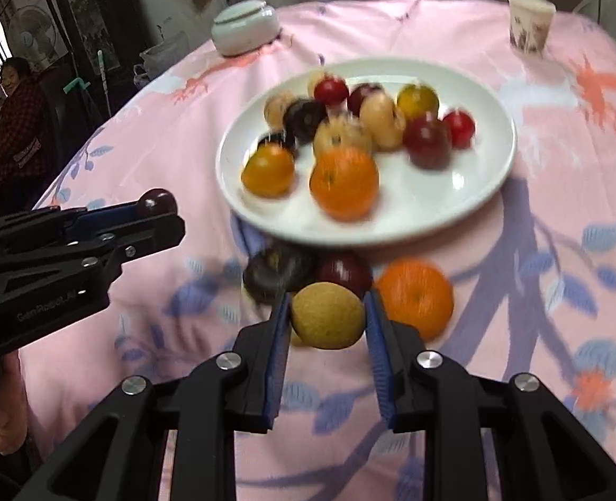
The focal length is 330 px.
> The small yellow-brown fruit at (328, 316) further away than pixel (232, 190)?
No.
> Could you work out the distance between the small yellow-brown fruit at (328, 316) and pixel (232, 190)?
About 16.3 cm, straight-line.
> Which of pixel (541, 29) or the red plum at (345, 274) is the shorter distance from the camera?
It's the red plum at (345, 274).
